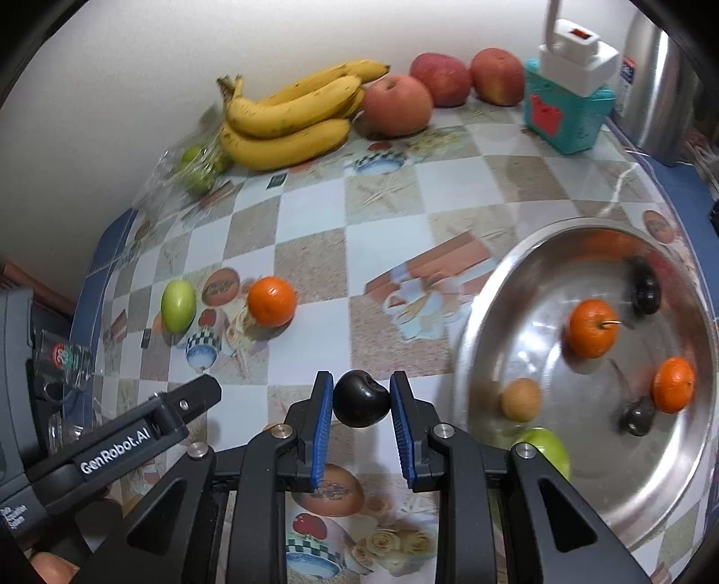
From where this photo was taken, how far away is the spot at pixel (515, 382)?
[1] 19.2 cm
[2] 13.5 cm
[2]

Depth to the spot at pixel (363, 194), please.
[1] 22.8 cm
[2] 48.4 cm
[1]

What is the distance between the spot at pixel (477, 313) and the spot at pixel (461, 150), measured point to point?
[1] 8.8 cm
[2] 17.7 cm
[2]

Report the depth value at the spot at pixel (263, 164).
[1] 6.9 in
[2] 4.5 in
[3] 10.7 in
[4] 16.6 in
[3]

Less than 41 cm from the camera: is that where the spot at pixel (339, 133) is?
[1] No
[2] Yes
[2]

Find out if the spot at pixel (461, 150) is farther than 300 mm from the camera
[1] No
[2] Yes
[1]

